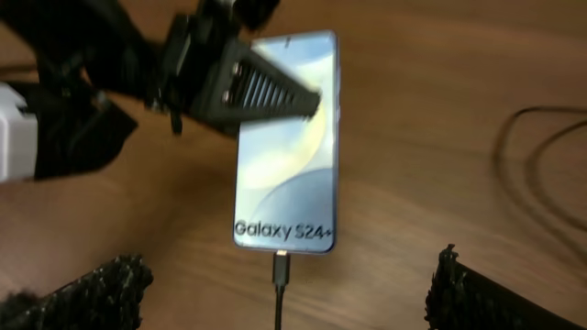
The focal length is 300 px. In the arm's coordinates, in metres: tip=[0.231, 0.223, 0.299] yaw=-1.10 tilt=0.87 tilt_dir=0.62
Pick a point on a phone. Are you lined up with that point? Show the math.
Phone: at (286, 202)
Where the gripper would land if lowered vertically: (333, 293)
Error right in the image ≈ -0.017 m
Error up in the image ≈ 0.049 m
Image right, in the arm's axes = (cos(yaw), sin(yaw)) = (cos(-1.10), sin(-1.10)) = (0.454, -0.891)
Image up, in the arm's axes = (-sin(yaw), cos(yaw)) = (0.891, 0.454)
Move = error right × image right + error up × image up = -0.017 × (0.454, -0.891) + 0.049 × (0.891, 0.454) = (0.036, 0.037) m
New position = tip + move = (0.231, 0.223) + (0.036, 0.037) = (0.267, 0.260) m
Distance to move = √(0.036² + 0.037²) = 0.052 m
Lined up (within 0.02 m)? 0.052 ≥ 0.02, so no
